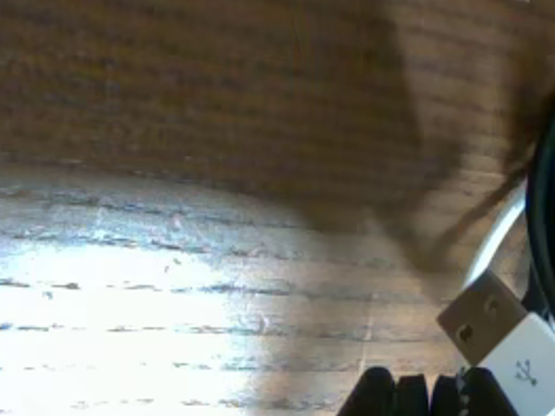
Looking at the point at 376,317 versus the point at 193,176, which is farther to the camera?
the point at 376,317

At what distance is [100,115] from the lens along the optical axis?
0.313ft

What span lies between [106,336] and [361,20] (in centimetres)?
6.0

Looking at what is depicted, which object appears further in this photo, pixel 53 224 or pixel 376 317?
pixel 376 317

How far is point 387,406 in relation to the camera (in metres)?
0.08

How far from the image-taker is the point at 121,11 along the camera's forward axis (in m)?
0.09

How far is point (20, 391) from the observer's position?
4.37 inches

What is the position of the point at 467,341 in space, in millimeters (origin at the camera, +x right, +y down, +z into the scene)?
(33, 23, 118)

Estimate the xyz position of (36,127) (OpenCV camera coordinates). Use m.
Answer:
(-0.029, -0.010, 0.094)

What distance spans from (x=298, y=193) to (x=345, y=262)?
1.7 cm

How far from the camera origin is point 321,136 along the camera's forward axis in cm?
10.5

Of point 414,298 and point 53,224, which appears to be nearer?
point 53,224

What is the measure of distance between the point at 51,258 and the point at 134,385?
26mm

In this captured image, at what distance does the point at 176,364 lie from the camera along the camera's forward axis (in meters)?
0.12

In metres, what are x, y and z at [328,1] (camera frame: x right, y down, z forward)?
(0.007, -0.029, 0.096)

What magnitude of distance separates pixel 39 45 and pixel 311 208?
0.04 m

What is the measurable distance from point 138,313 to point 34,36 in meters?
0.04

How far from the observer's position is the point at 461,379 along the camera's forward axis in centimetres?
8.7

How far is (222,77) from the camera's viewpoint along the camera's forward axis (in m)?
0.10

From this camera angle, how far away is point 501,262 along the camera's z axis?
0.13 metres
